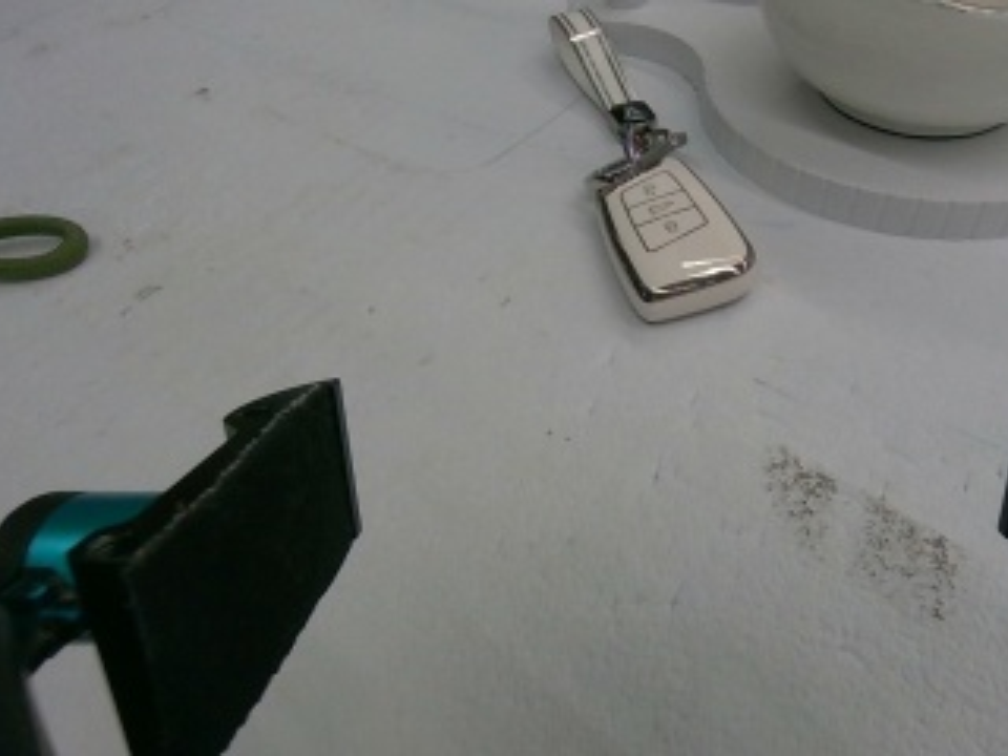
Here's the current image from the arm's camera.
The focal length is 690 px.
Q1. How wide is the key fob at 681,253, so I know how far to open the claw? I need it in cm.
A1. approximately 4.0 cm

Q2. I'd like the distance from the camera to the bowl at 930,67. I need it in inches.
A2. approximately 8.1 in

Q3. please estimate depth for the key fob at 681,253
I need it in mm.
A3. approximately 209 mm

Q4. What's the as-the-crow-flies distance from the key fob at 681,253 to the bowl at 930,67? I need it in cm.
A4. approximately 9.4 cm

